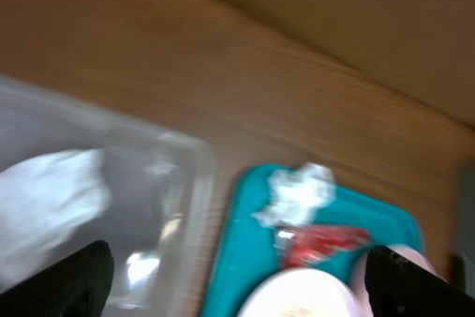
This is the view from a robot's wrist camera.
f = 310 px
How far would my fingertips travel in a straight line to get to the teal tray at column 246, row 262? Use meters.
Distance is 0.295 meters.
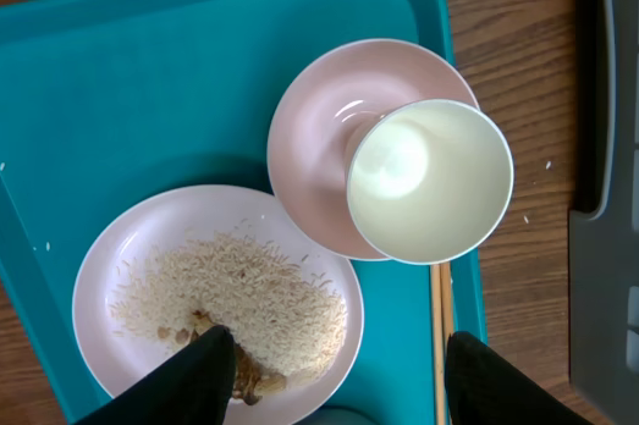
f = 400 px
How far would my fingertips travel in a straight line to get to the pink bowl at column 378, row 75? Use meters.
Distance is 0.169 meters.
